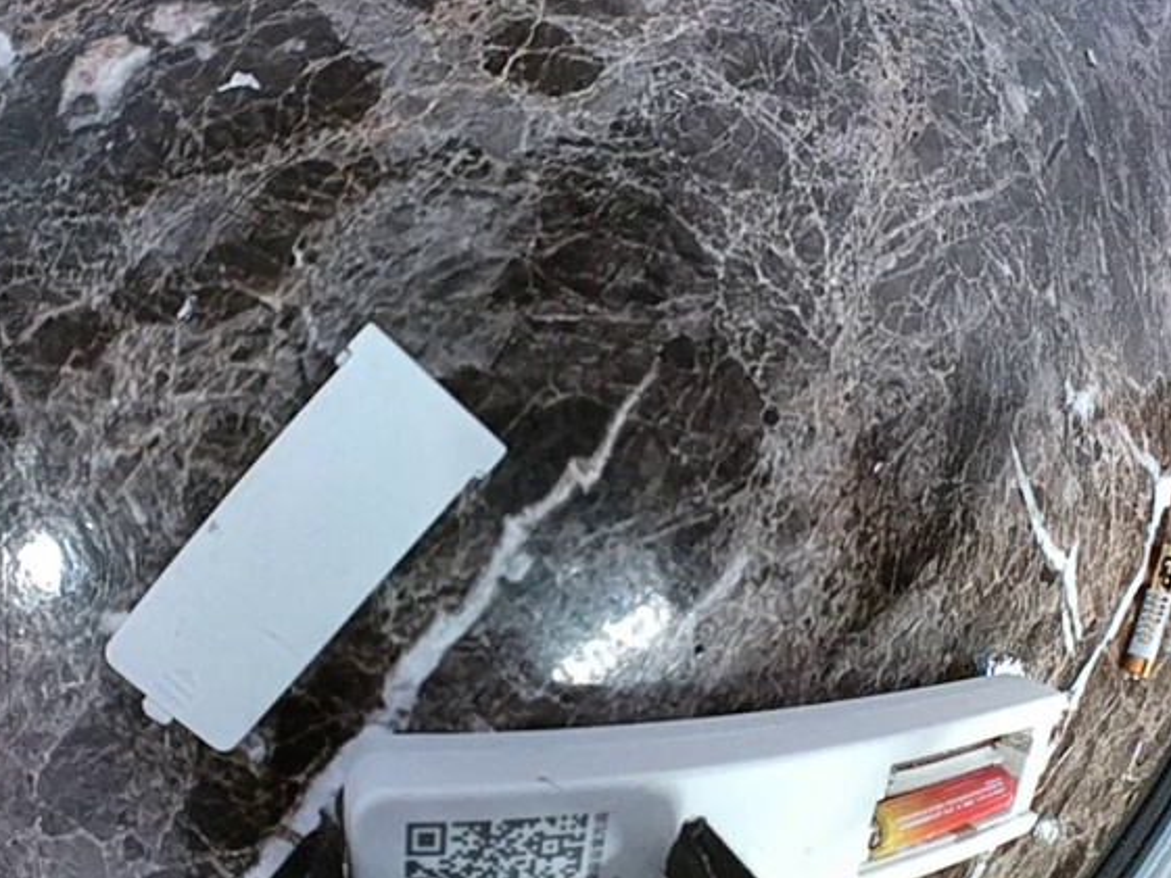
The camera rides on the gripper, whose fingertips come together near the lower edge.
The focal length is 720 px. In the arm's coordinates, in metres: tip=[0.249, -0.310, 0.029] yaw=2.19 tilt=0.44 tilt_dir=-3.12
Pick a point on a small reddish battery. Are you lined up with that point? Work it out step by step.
Small reddish battery: at (934, 812)
Spot straight below the gripper: (509, 861)
Error right in the image ≈ 0.082 m
Error up in the image ≈ -0.012 m (measured in the arm's xy plane; from this camera angle, the point appears above the landing spot)
Image right, in the arm's axes = (cos(yaw), sin(yaw)) = (cos(2.19), sin(2.19)) = (-0.580, 0.814)
Image up, in the arm's axes = (-sin(yaw), cos(yaw)) = (-0.814, -0.580)
Move = error right × image right + error up × image up = 0.082 × (-0.580, 0.814) + (-0.012) × (-0.814, -0.580) = (-0.038, 0.074) m
Target = tip + move = (0.249, -0.310) + (-0.038, 0.074) = (0.211, -0.236) m
Length of the move = √((-0.038)² + 0.074²) = 0.083 m
Lined up (within 0.02 m)? 0.083 ≥ 0.02, so no
